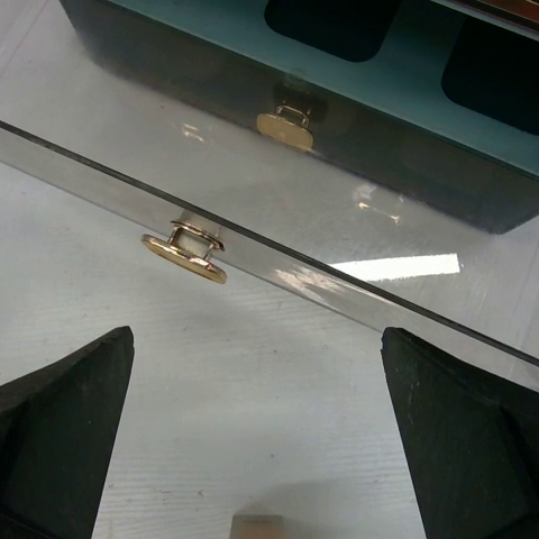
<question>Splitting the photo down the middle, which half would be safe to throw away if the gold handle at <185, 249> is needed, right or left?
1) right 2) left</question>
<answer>1)</answer>
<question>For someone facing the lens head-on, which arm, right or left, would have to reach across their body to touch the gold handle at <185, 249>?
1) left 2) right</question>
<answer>1)</answer>
